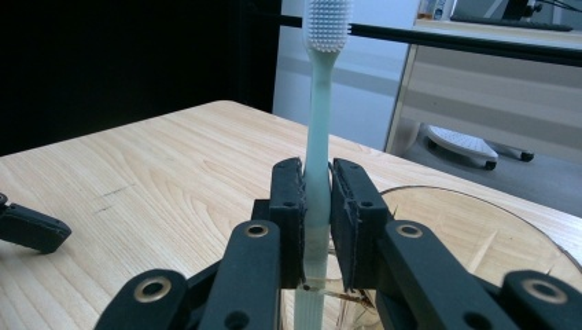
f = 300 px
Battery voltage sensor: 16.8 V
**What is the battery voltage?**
The battery voltage is 16.8 V.

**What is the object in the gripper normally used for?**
It is normally used for cleaning teeth.

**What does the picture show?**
A black robot gripper holds a pale green toothbrush upright near an amber-tinted glass container on a light wooden table, with an office-like area behind.

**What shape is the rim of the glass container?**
The rim of the glass container is round.

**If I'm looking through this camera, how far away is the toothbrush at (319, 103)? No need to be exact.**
10 cm.

